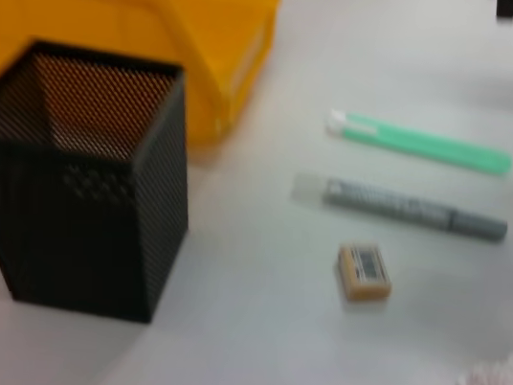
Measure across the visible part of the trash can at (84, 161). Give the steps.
Actual span ≈ 12.3 cm
Endpoints: (84, 49), (84, 311)
Span in the image = 311 − 49 = 262 px
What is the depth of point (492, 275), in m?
0.335
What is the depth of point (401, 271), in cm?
33.0
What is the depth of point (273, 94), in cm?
44.4
